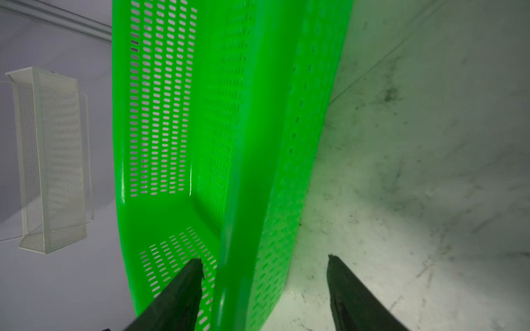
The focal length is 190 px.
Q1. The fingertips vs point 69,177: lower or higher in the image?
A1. In the image, the fingertips appear lower than point 69,177.

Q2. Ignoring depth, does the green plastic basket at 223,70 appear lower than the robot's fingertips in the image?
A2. No.

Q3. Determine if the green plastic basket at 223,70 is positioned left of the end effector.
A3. Yes.

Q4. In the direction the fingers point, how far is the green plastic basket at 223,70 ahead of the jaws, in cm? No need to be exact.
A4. Roughly 17 centimeters ahead of the tips.

